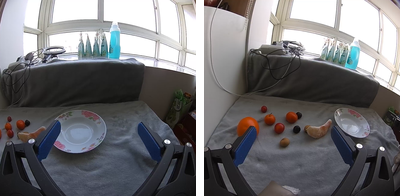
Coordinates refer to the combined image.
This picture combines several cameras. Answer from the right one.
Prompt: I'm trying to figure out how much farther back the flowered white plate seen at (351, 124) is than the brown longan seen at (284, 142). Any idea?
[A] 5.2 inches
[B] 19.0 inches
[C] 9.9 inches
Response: A

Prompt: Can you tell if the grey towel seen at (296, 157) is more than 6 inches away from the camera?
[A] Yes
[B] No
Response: A

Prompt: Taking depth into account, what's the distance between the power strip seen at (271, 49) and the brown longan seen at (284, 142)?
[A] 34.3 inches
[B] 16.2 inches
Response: B

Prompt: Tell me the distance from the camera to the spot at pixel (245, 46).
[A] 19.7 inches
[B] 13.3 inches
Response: B

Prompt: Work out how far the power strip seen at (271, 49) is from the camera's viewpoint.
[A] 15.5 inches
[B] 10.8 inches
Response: A

